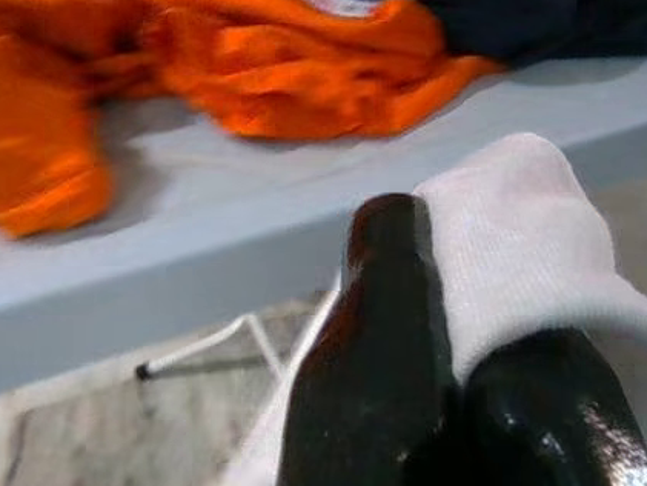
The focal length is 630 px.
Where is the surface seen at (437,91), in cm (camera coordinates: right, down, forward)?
(6.6, -8.8, 35.2)

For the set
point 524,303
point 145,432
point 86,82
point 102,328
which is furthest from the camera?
point 145,432

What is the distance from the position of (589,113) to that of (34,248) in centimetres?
29.2

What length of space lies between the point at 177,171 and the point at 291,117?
61 millimetres

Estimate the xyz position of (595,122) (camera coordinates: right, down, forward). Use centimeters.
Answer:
(15.6, -6.9, 34.0)

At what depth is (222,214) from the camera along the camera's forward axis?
0.276 metres

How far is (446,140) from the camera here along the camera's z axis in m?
0.328

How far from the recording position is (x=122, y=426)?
1.086m

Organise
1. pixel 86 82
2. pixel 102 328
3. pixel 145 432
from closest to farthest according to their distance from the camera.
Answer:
1. pixel 102 328
2. pixel 86 82
3. pixel 145 432

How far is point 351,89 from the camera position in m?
0.324

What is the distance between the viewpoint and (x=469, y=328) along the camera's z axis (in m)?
0.061

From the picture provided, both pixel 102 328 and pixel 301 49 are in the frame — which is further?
pixel 301 49

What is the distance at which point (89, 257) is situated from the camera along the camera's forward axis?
244mm

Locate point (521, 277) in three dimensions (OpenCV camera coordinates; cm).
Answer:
(2.1, 0.4, 6.5)

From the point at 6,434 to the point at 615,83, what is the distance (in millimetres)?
1076

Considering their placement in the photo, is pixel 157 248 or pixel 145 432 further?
pixel 145 432

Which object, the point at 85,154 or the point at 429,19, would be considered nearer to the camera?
the point at 85,154

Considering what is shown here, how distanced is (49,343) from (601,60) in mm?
369

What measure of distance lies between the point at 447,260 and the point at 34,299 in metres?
0.196

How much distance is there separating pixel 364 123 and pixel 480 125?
0.221ft

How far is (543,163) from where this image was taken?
100mm

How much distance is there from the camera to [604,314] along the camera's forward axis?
0.207 feet

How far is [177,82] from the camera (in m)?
0.331
